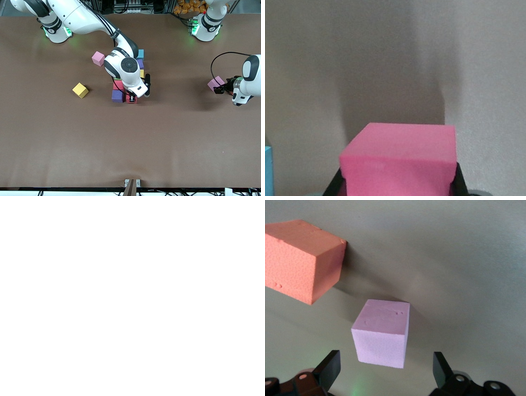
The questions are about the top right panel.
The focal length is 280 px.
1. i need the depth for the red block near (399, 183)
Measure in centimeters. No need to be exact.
14 cm.
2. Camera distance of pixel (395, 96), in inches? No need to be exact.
8 in.
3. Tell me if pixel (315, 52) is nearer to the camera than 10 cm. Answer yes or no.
No.
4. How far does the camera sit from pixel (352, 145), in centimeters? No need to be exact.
15 cm.
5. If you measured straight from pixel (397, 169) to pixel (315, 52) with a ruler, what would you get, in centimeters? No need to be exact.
12 cm.
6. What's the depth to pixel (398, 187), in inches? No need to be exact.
6 in.
